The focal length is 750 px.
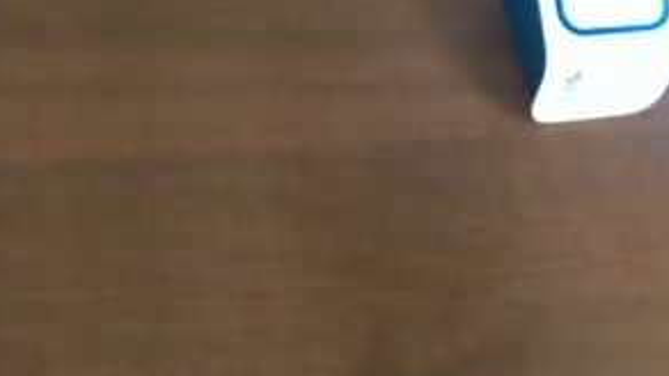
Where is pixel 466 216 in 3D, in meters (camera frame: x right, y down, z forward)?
(0.080, 0.017, 0.443)

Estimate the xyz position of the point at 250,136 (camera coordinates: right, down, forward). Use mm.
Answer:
(-49, -31, 453)

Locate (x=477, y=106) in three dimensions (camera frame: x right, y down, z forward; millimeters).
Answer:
(93, -52, 475)

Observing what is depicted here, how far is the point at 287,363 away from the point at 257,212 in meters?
0.088

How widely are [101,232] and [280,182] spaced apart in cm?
10.2

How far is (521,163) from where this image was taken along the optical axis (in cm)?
46.0

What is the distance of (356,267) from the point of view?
424 mm

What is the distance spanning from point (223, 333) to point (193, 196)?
0.082m

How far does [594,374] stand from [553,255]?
0.073m

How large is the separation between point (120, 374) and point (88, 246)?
0.241 feet

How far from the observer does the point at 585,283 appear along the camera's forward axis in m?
0.431

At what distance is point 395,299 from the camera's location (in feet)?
1.372

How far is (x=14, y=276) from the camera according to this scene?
40.7cm

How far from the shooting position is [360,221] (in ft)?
1.430

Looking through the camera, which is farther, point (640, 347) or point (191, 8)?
point (191, 8)

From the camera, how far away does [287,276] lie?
16.51 inches

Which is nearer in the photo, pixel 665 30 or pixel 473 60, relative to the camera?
pixel 665 30

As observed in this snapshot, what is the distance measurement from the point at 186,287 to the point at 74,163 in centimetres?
9.9

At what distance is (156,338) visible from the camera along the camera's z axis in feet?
1.311

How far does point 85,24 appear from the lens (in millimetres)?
476
